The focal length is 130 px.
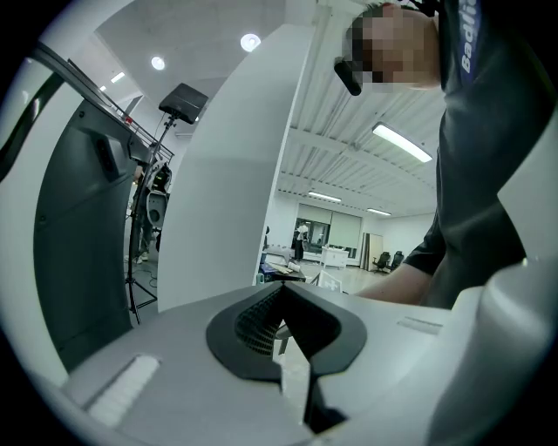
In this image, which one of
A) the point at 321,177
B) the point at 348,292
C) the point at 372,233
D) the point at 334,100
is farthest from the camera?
the point at 372,233

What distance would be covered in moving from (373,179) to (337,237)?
2575 millimetres

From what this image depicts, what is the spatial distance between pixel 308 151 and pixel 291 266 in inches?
98.53

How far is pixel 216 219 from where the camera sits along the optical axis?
26.2 centimetres

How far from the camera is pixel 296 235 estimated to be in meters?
5.430

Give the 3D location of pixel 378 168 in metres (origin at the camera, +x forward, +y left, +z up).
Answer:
(2.163, -1.938, 0.980)

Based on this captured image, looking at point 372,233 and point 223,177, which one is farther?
point 372,233

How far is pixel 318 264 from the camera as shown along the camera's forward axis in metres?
5.151

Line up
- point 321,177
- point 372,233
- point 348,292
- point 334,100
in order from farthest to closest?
1. point 372,233
2. point 321,177
3. point 348,292
4. point 334,100

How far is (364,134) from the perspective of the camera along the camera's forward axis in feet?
5.675

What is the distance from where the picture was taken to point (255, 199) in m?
0.270

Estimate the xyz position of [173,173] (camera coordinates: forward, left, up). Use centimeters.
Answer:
(544.0, 545.1, 225.7)

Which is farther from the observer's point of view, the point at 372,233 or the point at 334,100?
the point at 372,233

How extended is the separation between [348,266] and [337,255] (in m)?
0.856

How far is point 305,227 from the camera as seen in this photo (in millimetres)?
5087

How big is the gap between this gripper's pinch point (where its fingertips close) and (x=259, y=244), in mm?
163

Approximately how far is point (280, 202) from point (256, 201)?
5257 mm

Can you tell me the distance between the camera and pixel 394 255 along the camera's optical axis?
13.134 feet

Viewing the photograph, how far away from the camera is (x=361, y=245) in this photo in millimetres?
4747

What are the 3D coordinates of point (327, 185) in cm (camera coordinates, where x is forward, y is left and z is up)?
(410.1, -151.9, 104.7)

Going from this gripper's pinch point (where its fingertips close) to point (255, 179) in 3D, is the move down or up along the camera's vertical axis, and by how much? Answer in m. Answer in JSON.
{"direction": "up", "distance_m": 0.137}

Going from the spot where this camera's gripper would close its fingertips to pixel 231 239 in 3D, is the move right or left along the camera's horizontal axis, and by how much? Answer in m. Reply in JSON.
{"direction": "left", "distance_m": 0.110}

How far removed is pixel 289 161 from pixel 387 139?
2.313m

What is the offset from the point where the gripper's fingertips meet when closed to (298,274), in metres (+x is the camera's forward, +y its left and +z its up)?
(0.755, -0.115, -0.343)

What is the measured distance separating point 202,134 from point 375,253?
6.113 m

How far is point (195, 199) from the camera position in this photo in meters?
0.263

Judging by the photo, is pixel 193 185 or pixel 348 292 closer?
pixel 193 185
